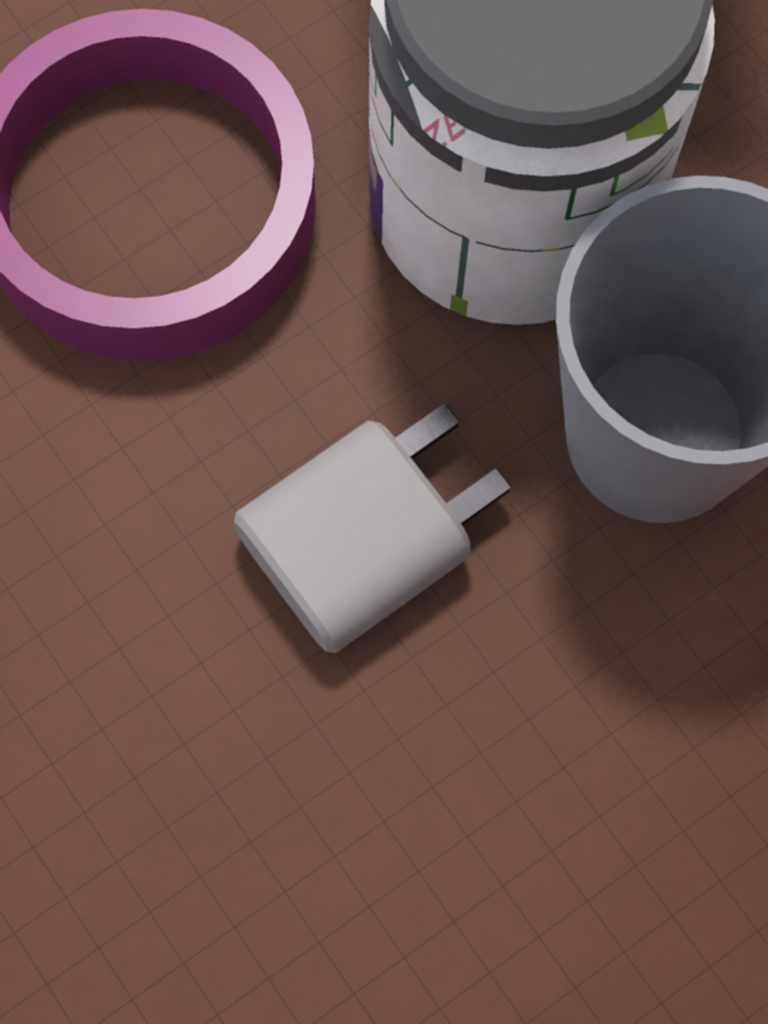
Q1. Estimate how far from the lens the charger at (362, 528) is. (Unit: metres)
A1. I'd say 0.488 m.

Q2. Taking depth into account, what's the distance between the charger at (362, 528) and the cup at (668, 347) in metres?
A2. About 0.099 m apart.

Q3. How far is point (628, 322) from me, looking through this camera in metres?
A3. Approximately 0.501 m.

